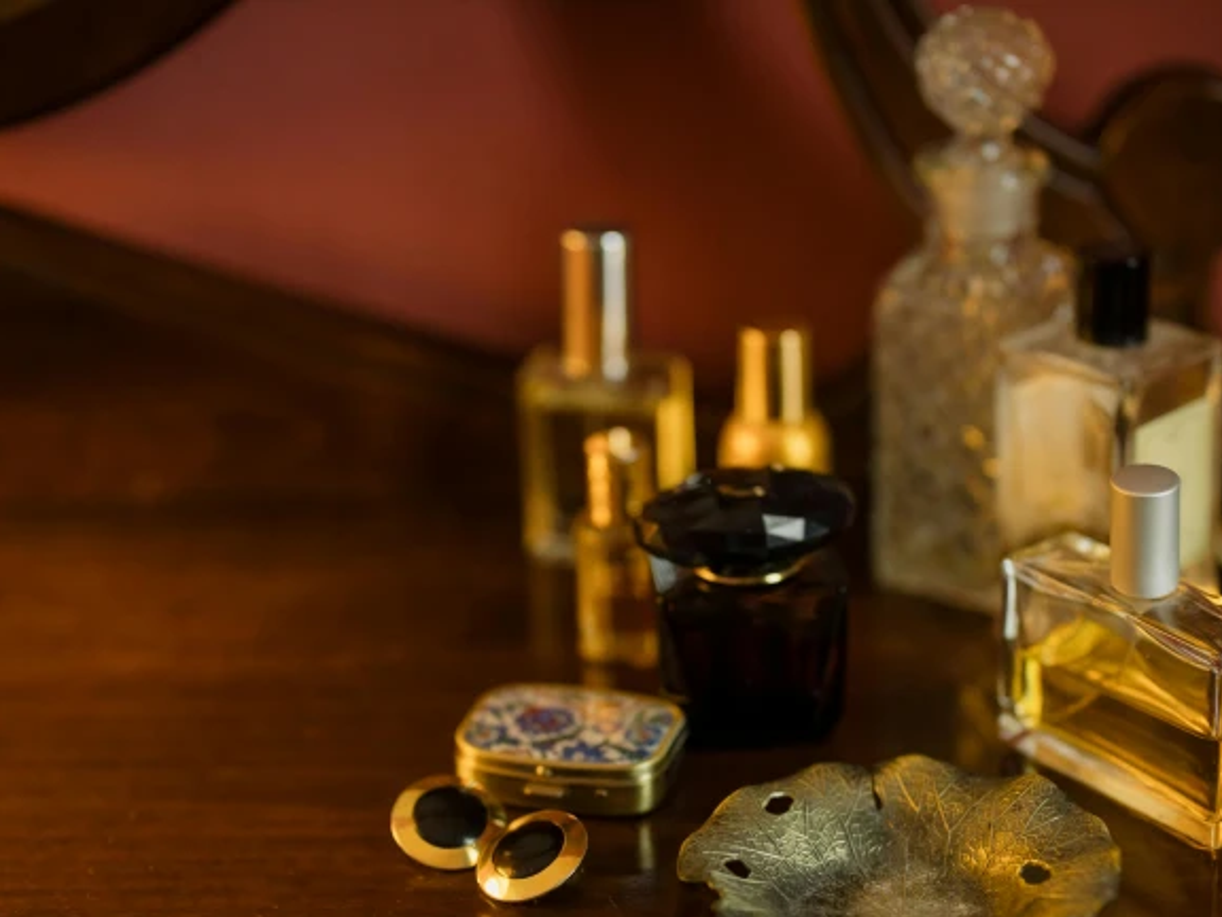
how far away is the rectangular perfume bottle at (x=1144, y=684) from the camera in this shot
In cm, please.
88.4 cm
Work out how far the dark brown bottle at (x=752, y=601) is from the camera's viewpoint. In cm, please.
91.0 cm
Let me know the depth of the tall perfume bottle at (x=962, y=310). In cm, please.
99.8 cm
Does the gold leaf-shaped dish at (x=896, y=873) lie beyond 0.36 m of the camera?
yes
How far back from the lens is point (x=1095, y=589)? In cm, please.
89.0 cm
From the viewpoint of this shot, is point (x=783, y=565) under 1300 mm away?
yes
